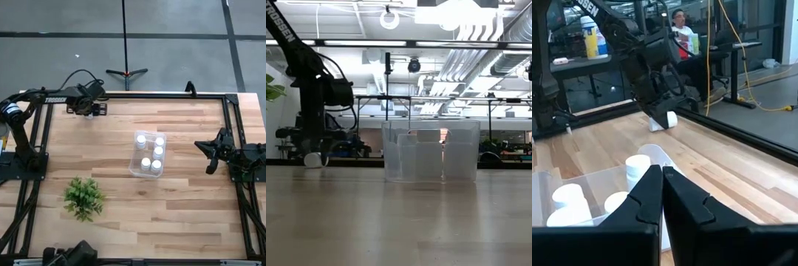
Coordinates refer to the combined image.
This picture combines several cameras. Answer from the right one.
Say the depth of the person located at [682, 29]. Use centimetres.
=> 275.0 centimetres, roughly.
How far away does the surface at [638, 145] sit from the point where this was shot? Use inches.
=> About 22.1 inches.
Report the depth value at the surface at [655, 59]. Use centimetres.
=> It's roughly 50.9 centimetres from the lens.
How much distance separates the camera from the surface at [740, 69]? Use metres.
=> Estimated at 3.894 metres.
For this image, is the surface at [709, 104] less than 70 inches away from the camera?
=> No
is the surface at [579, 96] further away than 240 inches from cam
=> No
